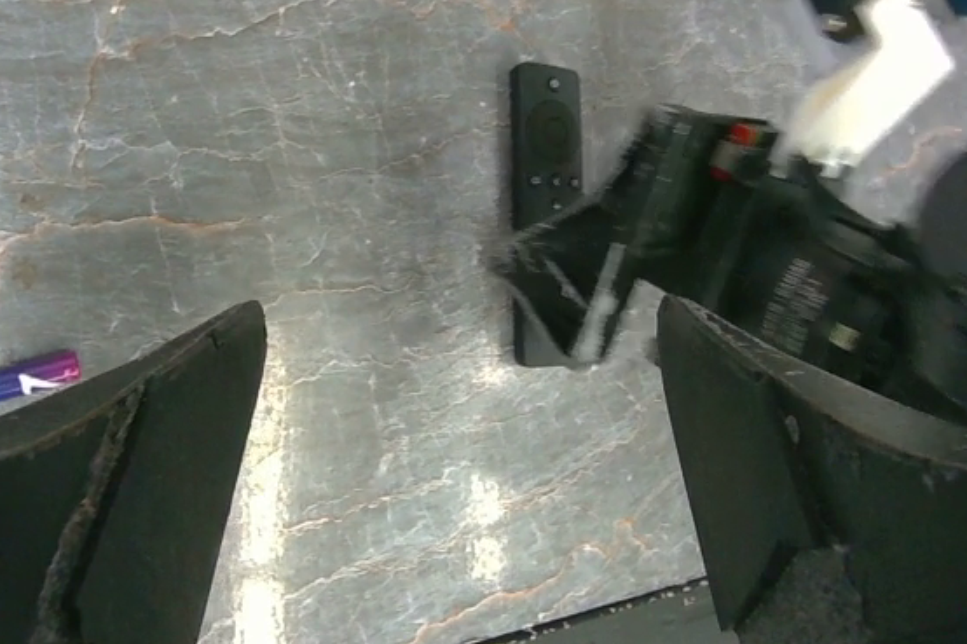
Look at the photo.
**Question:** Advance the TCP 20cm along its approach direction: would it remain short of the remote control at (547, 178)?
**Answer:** No

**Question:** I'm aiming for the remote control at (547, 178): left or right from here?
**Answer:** Right

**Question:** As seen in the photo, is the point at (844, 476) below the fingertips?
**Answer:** Yes

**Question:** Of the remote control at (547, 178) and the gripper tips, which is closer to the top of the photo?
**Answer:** The remote control at (547, 178)

